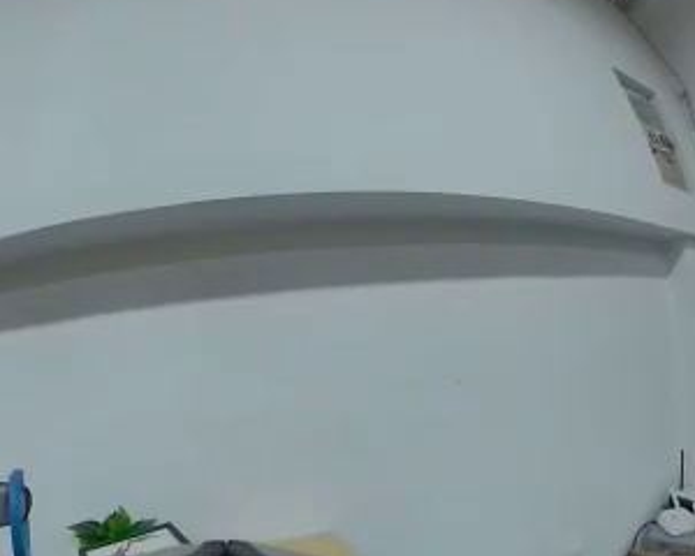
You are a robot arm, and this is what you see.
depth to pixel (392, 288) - 37.0 inches
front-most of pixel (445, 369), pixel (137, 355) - Pixel (137, 355)
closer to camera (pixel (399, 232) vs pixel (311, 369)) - Pixel (311, 369)
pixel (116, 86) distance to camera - 25.8 inches
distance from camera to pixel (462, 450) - 35.7 inches
